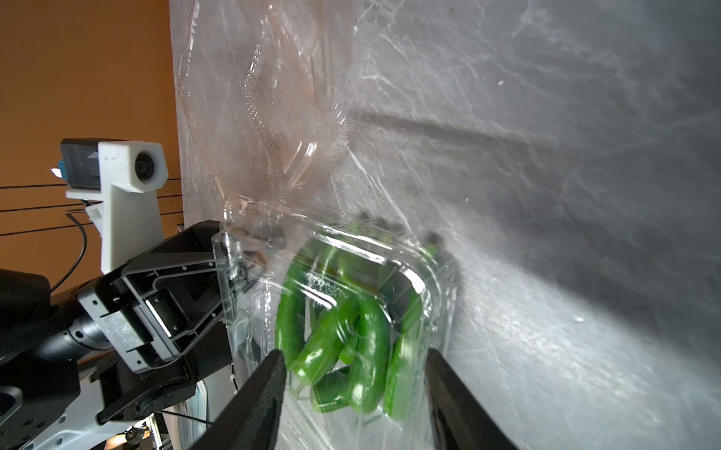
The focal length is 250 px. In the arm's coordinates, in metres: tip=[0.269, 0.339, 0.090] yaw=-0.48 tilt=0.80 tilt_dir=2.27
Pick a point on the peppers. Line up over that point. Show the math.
Peppers: pixel (352, 330)
Going straight down, the gripper lands at: (441, 296)
Gap right in the picture: about -0.032 m
Gap up in the picture: about -0.016 m
Picture right, in the arm's axes = (cos(yaw), sin(yaw)) = (cos(-0.48), sin(-0.48)) = (0.887, -0.462)
Picture up, in the arm's axes = (-sin(yaw), cos(yaw)) = (0.462, 0.887)
Move = gap right * picture right + gap up * picture up = -0.032 * (0.887, -0.462) + (-0.016) * (0.462, 0.887) = (-0.036, 0.001) m
Target = tip + move = (0.269, 0.339) + (-0.036, 0.001) = (0.233, 0.340) m
Length of the move = sqrt((-0.036)^2 + 0.001^2) = 0.036 m
Lined up before the move (within 0.02 m)? 0.036 >= 0.02, so no
